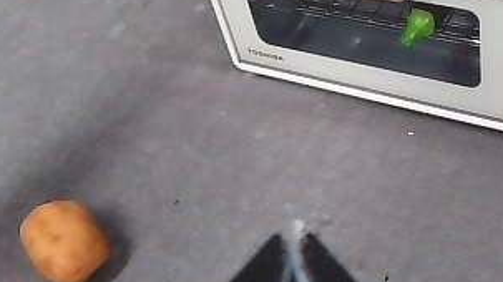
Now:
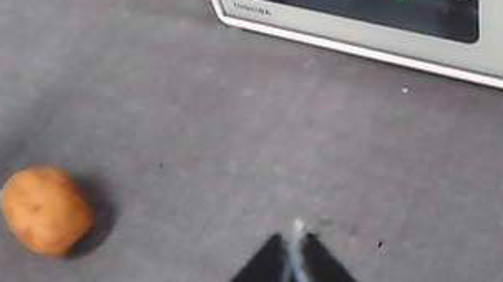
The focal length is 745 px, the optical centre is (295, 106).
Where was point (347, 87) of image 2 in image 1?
[355, 129]
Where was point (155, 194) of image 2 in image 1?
[169, 229]
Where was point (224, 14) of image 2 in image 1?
[240, 60]
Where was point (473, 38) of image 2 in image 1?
[475, 82]
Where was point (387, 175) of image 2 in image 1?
[393, 212]
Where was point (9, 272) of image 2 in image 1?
out of view
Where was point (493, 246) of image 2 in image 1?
[496, 281]
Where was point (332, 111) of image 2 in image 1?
[341, 152]
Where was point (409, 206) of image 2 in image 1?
[414, 242]
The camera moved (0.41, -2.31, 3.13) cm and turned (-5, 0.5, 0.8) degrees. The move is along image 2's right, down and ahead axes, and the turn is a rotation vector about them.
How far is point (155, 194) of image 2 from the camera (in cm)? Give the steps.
Match in image 1: (169, 229)
Lens distortion: small
Corrected for the turn = (169, 229) rotated by (5, -0.5, -0.8) degrees = (165, 165)
Parallax in y = 165 − 194 = -29 px
Pixels from centre = 165 − 106 = 59 px
Depth = (focal length × move down − pixels from centre × move ahead) / parallax = (745 × (-2.31) − 59 × 3.13) / (-29) = (-1720.95 − 184.67) / (-29) = -1905.62 / (-29) = 65.7 cm
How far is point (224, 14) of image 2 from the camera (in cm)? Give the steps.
Match in image 1: (240, 60)
Lens distortion: small
Corrected for the turn = (240, 60) rotated by (5, -0.5, -0.8) degrees = (232, -5)
Parallax in y = -5 − 14 = -19 px
Pixels from centre = -5 − 106 = -111 px
Depth = (focal length × move down − pixels from centre × move ahead) / parallax = (745 × (-2.31) − (-111) × 3.13) / (-19) = (-1720.95 − (-347.43)) / (-19) = -1373.52 / (-19) = 72.3 cm
